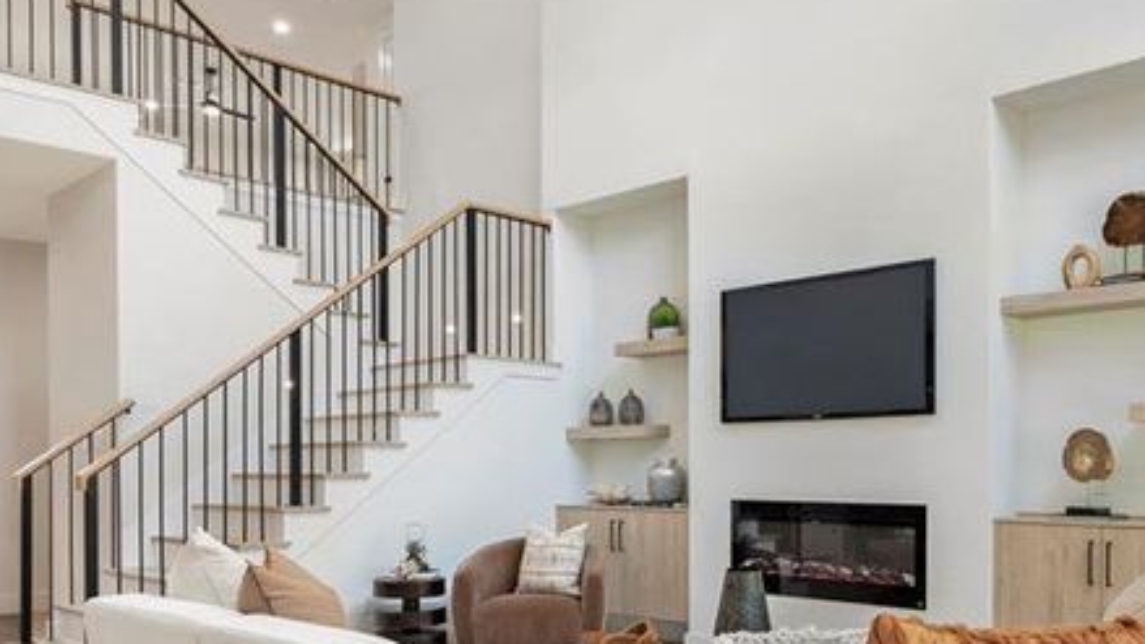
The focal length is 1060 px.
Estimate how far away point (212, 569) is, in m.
3.91
